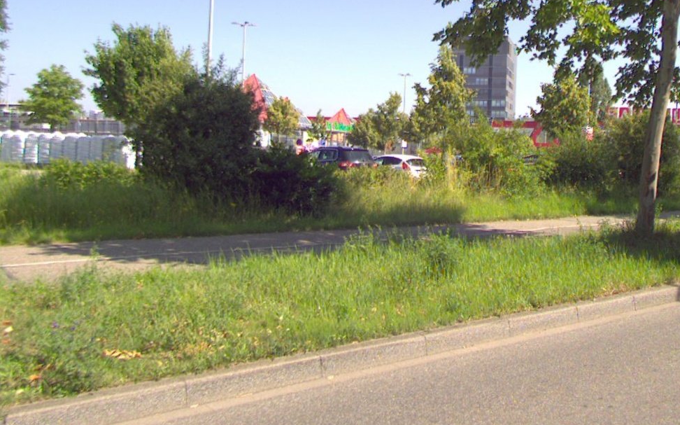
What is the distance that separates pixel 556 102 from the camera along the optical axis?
32.7m

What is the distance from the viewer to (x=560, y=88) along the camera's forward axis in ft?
108

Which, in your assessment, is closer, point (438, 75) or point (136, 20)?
point (438, 75)

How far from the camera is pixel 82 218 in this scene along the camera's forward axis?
12975 millimetres

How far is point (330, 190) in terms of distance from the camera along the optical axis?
16539 mm

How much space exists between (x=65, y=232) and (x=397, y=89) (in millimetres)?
37969

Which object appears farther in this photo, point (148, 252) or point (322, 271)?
point (148, 252)

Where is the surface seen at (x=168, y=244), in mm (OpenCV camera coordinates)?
(-2776, 481, 11604)

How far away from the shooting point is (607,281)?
7.39 metres

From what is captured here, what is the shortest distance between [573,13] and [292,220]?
7785 mm

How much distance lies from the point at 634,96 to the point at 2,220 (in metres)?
11.8

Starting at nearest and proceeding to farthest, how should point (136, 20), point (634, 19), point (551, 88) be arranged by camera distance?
point (634, 19)
point (551, 88)
point (136, 20)

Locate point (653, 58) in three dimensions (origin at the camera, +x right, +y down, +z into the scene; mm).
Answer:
(6013, -2827, 12744)

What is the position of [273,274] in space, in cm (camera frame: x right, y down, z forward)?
(-69, 63, 755)

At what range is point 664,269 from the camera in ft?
27.1

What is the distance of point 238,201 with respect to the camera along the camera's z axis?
1487cm

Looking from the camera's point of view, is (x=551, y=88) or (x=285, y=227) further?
(x=551, y=88)

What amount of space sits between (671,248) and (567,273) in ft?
7.17

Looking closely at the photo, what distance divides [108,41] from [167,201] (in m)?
22.5

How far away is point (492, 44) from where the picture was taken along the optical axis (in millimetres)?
11873

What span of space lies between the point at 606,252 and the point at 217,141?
8597 millimetres

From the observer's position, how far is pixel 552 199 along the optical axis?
63.3 feet

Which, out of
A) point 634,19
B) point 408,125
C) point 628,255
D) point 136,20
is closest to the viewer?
point 628,255
